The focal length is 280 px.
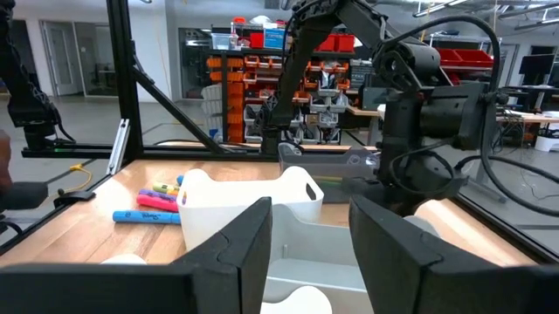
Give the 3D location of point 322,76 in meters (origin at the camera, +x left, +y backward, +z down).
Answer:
(-0.318, -2.134, -0.627)

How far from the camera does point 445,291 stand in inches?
2.08

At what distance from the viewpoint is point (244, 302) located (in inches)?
2.49

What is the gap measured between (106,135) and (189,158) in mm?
2891

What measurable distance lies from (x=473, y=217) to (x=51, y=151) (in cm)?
98.8

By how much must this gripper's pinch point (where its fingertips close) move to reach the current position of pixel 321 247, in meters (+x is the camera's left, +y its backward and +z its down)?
(-0.045, -0.275, 0.101)

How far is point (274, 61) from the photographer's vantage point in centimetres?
221.1

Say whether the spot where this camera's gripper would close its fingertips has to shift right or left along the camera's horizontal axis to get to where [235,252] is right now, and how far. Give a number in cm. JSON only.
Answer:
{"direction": "left", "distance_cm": 2.1}

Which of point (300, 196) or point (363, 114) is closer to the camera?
point (300, 196)

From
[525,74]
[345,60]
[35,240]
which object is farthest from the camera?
[525,74]

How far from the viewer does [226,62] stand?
2496 mm

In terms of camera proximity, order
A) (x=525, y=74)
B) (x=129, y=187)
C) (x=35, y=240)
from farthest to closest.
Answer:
1. (x=525, y=74)
2. (x=129, y=187)
3. (x=35, y=240)

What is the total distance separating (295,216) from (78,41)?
583.8 cm

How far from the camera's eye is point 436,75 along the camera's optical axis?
1.260 feet

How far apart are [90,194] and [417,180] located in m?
0.564

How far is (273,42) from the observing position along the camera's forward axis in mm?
2156

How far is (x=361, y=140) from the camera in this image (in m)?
3.346

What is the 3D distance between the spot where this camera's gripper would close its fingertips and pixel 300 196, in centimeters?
36.6

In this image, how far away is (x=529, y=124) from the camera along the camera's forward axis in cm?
226.8

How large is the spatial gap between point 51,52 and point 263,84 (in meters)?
4.354

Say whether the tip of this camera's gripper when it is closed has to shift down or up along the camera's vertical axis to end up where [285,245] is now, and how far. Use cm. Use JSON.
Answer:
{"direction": "down", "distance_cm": 10.1}

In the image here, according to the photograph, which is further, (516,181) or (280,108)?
(516,181)

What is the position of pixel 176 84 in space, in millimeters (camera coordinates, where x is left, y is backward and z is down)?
(1807, -4914, -1310)

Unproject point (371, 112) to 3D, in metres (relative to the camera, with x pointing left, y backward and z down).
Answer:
(-0.710, -2.205, -0.369)

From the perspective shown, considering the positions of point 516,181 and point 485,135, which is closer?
point 485,135

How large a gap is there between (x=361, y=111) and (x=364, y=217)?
2.237 metres

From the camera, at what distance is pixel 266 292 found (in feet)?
0.818
